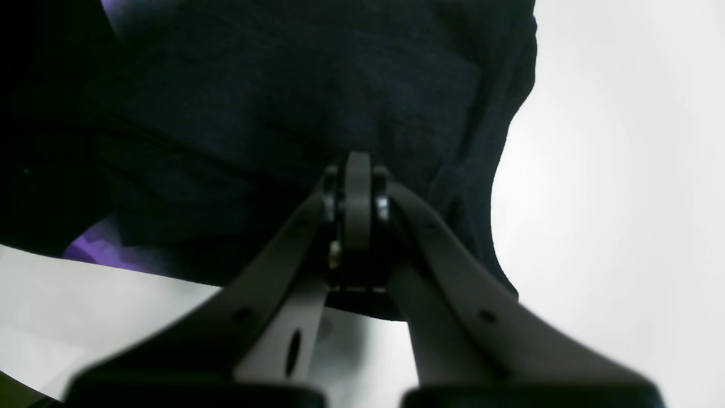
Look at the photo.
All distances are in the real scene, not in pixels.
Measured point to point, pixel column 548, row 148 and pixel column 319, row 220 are 17.5 cm apart.
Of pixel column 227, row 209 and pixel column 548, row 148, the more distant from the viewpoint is pixel column 548, row 148.
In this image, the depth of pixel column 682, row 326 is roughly 19.7 cm.
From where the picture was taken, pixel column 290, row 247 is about 7.9 cm away.
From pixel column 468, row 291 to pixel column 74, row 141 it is 21.4 cm.
